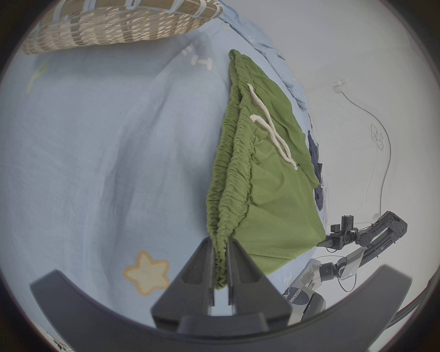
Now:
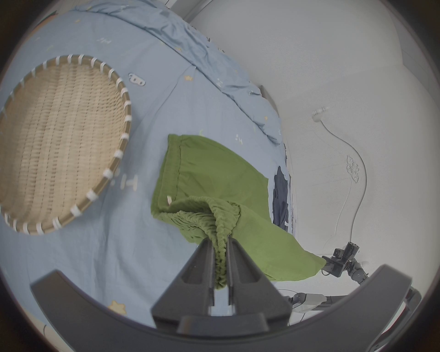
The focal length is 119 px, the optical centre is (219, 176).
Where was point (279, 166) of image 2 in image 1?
[308, 130]
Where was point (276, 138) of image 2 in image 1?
[304, 102]
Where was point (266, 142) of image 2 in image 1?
[295, 103]
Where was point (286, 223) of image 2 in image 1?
[322, 185]
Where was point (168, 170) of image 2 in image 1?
[241, 66]
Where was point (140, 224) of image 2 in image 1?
[216, 104]
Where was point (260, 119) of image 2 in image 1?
[289, 79]
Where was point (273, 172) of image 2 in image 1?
[306, 132]
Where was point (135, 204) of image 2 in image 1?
[210, 82]
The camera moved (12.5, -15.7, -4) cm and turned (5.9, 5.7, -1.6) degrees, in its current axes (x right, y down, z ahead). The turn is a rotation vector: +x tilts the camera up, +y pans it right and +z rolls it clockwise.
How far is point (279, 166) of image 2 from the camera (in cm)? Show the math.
In image 1: (308, 130)
Lens distortion: too large to triangulate
Depth ~ 80.2 cm
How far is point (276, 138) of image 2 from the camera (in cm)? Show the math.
In image 1: (304, 102)
Lens distortion: too large to triangulate
Depth ~ 78.9 cm
